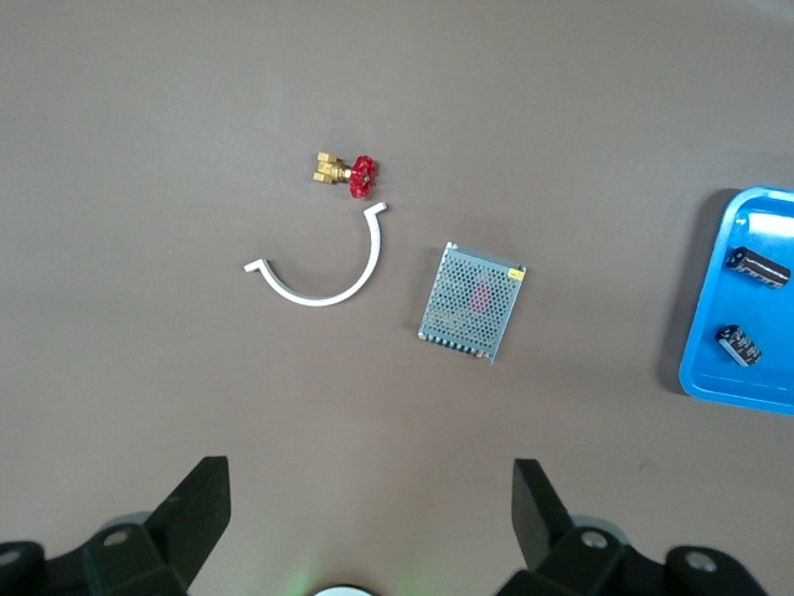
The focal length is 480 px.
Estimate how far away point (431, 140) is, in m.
0.597
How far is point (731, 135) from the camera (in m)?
0.570
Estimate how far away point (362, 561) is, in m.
0.708
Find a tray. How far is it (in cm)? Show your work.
Pixel: (759, 217)
Edges: (736, 195), (736, 405)
Size in pixels = 405 − 195 = 210 px
Real size ≈ 25.9 cm
Distance = focal length × real size ÷ size in pixels = 480 × 25.9 ÷ 210 = 59.2 cm
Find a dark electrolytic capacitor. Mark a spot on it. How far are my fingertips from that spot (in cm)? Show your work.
Where the fingertips would meet: pixel (370, 485), depth ≈ 16.4 cm
Dark electrolytic capacitor: pixel (732, 338), depth ≈ 57.8 cm
Ahead = object depth − fingertip depth = 57.8 − 16.4 = 41.4 cm
Right of the fingertips ≈ 41.3 cm
Down from the fingertips ≈ -2.0 cm
Distance = √(ahead² + right² + down²) = √(41.4² + 41.3² + (-2.0)²) = 58.5 cm
